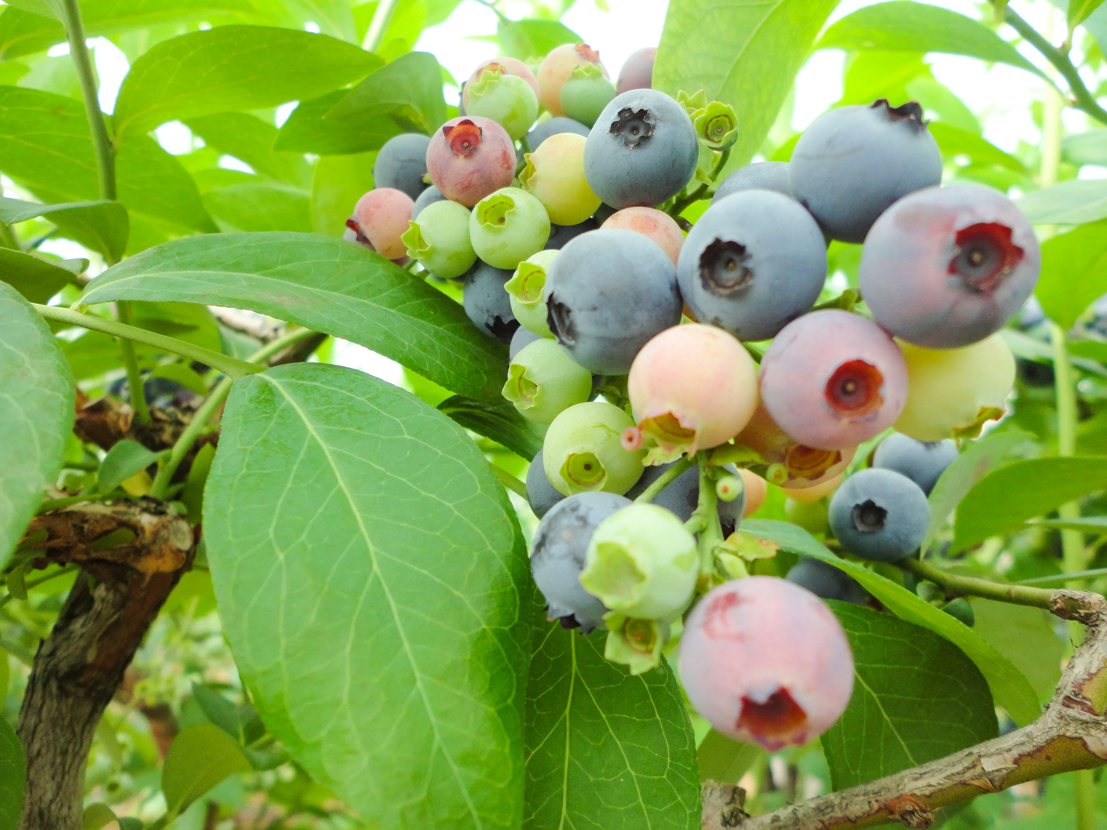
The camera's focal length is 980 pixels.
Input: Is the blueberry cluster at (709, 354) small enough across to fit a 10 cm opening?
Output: Yes
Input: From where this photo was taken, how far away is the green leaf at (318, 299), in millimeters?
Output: Roughly 132 mm
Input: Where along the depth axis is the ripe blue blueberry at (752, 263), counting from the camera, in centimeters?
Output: Roughly 9.2 cm
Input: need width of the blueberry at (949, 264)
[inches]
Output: Roughly 0.6 in
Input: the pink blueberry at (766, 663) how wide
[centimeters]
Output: Roughly 1.5 cm
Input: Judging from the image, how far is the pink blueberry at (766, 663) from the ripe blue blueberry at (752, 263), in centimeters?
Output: Roughly 3.7 cm
